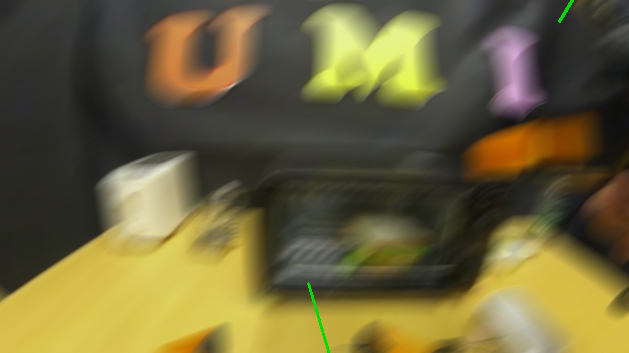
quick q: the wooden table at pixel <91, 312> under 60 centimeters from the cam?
Yes.
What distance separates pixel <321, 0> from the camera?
70.4 centimeters.
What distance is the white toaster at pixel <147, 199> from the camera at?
48.1 centimeters.
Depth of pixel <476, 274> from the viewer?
34.8 centimeters.
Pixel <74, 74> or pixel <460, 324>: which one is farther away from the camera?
Pixel <74, 74>.
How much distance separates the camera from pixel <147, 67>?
69.6 centimeters.
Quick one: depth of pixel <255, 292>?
37.9 centimeters.
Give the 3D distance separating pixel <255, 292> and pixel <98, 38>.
88.3 centimeters.
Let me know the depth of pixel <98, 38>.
63.0 centimeters.
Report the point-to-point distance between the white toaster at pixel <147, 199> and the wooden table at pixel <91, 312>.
25.4 centimeters.
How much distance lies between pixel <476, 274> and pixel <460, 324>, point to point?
8.1 centimeters.
